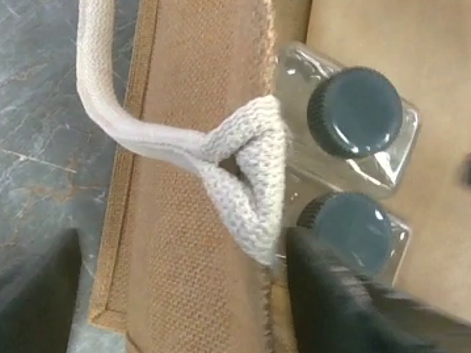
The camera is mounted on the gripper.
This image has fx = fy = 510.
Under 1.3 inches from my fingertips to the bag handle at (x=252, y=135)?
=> no
